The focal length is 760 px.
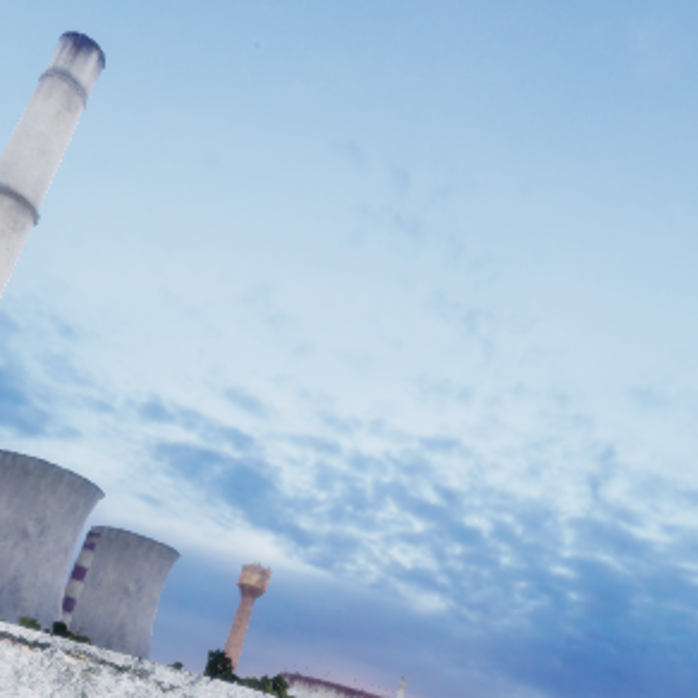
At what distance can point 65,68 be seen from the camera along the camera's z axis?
3549 cm

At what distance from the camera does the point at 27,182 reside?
32870 millimetres

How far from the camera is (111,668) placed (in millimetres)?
8634

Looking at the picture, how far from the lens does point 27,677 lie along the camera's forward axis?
8.71 metres

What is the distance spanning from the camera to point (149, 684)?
846 cm

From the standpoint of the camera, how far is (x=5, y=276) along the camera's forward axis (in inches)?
1246

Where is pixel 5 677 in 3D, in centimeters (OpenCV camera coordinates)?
(-423, 406, 875)

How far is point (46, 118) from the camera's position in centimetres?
3422

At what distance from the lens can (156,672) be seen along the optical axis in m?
8.53

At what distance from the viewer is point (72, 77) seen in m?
35.5
